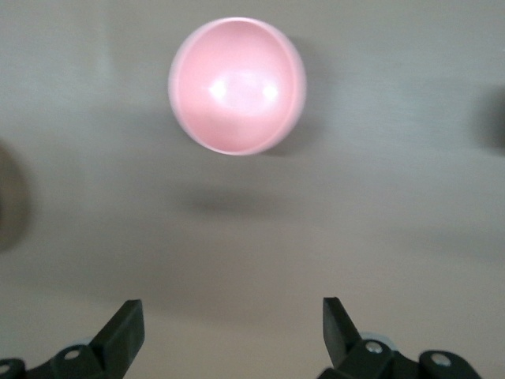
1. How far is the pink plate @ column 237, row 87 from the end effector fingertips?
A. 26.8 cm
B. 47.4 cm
A
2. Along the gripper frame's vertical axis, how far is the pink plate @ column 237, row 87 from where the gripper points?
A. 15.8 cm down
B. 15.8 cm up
B
